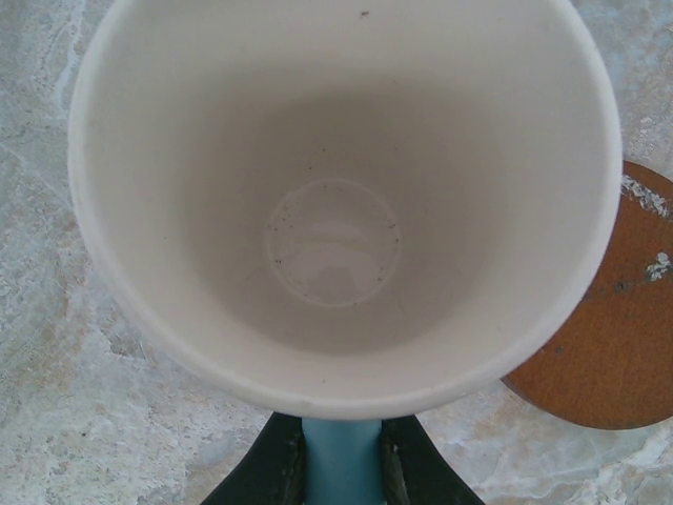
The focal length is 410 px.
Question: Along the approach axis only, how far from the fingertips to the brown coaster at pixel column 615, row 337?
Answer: about 5.9 cm

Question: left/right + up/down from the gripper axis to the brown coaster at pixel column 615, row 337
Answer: right by 10.9 cm and down by 3.0 cm

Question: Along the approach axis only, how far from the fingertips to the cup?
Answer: about 6.9 cm

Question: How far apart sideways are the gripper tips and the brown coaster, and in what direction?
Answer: right by 10.9 cm

